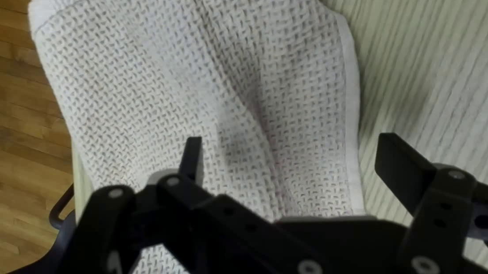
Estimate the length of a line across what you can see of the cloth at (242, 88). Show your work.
Real span ≈ 17.5 cm
Opposite edges: (52, 88), (358, 88)
Apparent span = 358 − 52 = 306 px
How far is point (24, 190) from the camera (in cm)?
139.5
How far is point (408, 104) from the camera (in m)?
0.165
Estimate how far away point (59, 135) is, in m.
1.229
